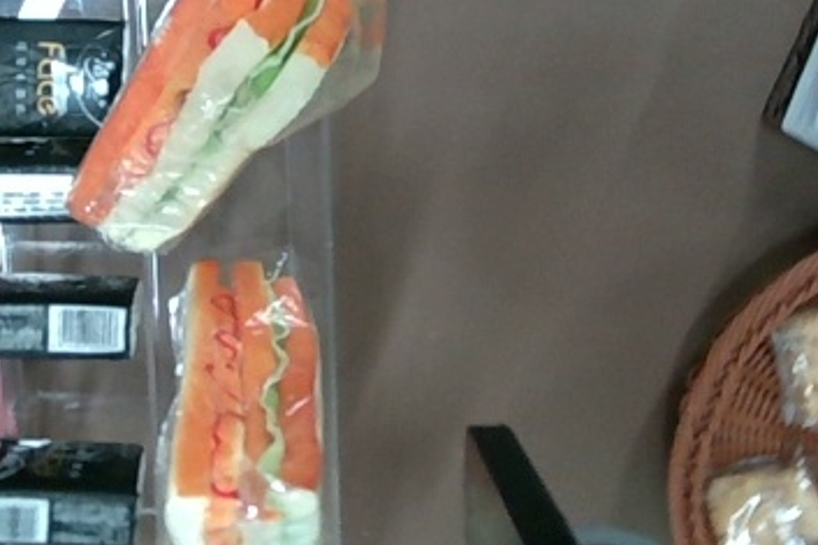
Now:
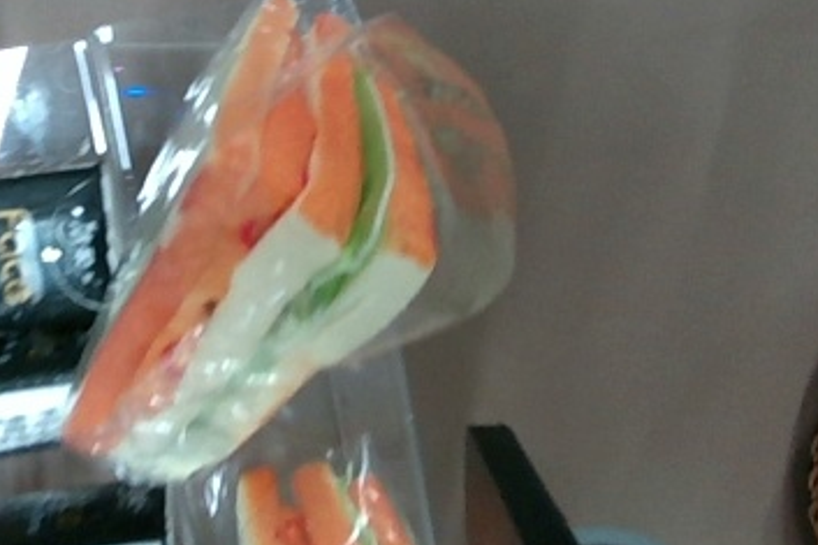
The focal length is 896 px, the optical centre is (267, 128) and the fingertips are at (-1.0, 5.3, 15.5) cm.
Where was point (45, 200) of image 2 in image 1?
[77, 39]
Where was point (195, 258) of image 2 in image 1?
[175, 57]
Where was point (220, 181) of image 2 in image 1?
out of view
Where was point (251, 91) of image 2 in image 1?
out of view
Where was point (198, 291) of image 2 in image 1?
[174, 82]
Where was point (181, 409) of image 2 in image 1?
[155, 182]
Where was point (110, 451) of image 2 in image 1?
[99, 222]
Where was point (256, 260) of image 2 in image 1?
[215, 58]
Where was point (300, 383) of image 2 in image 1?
[239, 163]
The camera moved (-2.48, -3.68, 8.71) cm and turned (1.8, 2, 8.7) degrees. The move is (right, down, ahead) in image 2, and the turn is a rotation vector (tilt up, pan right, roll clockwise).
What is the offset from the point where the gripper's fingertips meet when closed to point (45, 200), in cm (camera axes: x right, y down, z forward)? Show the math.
In image 1: (77, 39)
Lens distortion: small
Corrected for the turn = (77, 39) rotated by (-1.8, -2, -8.7) degrees = (35, 99)
Disparity in y = 99 − 200 = -101 px
Pixels from centre = 99 − 128 = -29 px
Depth = (focal length × move down − pixels from centre × move ahead) ÷ disparity = (896 × (-3.68) − (-29) × 8.71) ÷ (-101) = (-3297.28 − (-252.59)) ÷ (-101) = -3044.69 ÷ (-101) = 30.1 cm
Right of the camera = (x − centre x) × depth ÷ focal length = (45 − 267) × 30.1 ÷ 896 = -7.5 cm
Down from the camera = (y − centre y) × depth ÷ focal length = (200 − 128) × 30.1 ÷ 896 = 2.4 cm
From the fingertips = (right, down, depth) − fingertips = (-7.5, 2.4, 30.1) − (-1.0, 5.3, 15.5) = (-6.5, -2.9, 14.6) cm
Between the fingers? no
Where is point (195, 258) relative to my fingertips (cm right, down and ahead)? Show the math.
In image 1: (175, 57)
Lens distortion: small
Corrected for the turn = (175, 57) rotated by (-1.8, -2, -8.7) degrees = (136, 102)
Disparity in y = 102 − 258 = -156 px
Pixels from centre = 102 − 128 = -26 px
Depth = (focal length × move down − pixels from centre × move ahead) ÷ disparity = (896 × (-3.68) − (-26) × 8.71) ÷ (-156) = (-3297.28 − (-226.46)) ÷ (-156) = -3070.82 ÷ (-156) = 19.7 cm
Right of the camera = (x − centre x) × depth ÷ focal length = (195 − 267) × 19.7 ÷ 896 = -1.6 cm
Down from the camera = (y − centre y) × depth ÷ focal length = (258 − 128) × 19.7 ÷ 896 = 2.9 cm
From the fingertips = (right, down, depth) − fingertips = (-1.6, 2.9, 19.7) − (-1.0, 5.3, 15.5) = (-0.6, -2.4, 4.2) cm
Between the fingers? no
